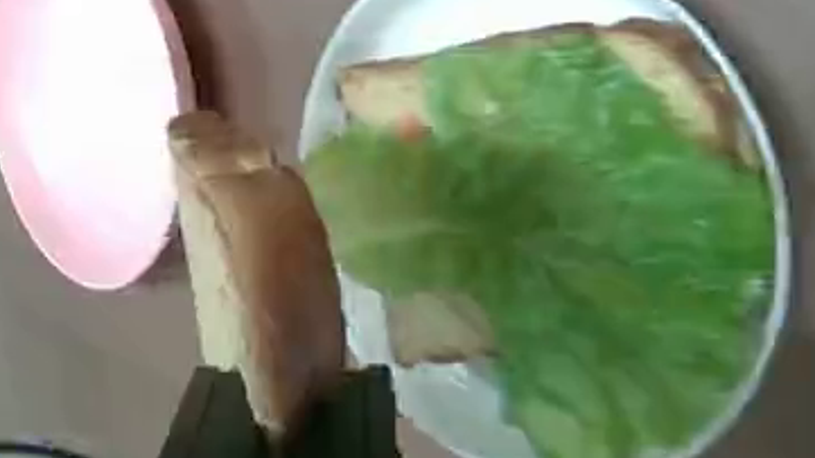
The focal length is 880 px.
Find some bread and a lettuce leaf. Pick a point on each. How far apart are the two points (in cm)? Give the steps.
Bread: at (267, 341), depth ~ 12.7 cm
Lettuce leaf: at (608, 242), depth ~ 24.2 cm
Offset across the image ~ 8.4 cm
Depth offset = 24.2 - 12.7 = 11.5 cm
Straight-line distance = sqrt(offset across the image**2 + depth offset**2) = sqrt(8.4**2 + 11.5**2) = 14.2 cm
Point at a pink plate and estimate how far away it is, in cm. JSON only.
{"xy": [86, 71], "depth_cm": 49.1}
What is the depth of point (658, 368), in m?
0.24
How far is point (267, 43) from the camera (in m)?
0.39
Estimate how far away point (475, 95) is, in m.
0.27
